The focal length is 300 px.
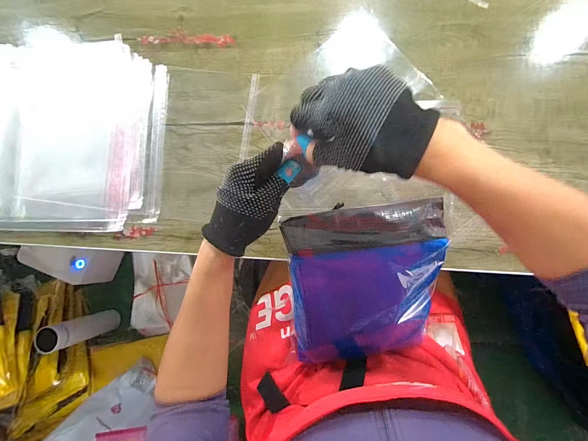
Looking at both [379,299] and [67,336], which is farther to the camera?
[67,336]

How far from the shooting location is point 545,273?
0.254 m

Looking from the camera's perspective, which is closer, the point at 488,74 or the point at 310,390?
the point at 310,390

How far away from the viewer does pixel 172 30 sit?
0.520 m

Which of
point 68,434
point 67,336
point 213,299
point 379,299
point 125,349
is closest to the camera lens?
point 213,299

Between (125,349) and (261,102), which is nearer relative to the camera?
(261,102)

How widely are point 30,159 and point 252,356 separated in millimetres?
516

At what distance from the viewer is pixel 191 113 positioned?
1.636 feet

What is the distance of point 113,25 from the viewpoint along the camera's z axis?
1.734ft

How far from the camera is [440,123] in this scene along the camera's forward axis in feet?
0.763

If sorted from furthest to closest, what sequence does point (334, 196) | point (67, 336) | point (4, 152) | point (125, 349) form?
point (125, 349) → point (67, 336) → point (4, 152) → point (334, 196)

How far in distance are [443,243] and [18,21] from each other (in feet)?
2.696

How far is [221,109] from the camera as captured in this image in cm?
49.5

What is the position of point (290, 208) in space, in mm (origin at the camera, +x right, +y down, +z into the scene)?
(-5, -19, 468)

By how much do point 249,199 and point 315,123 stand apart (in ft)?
0.316

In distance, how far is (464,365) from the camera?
0.457m

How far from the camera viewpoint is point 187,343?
30.9 cm

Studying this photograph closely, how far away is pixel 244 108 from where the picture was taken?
1.603 ft

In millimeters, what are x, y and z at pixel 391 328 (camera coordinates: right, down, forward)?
(135, 150, 410)

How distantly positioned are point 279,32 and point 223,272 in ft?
1.381

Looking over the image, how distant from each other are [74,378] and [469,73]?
113.7cm

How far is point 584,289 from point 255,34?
0.547 metres

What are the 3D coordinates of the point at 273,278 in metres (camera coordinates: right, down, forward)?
(-0.036, 0.102, 0.525)
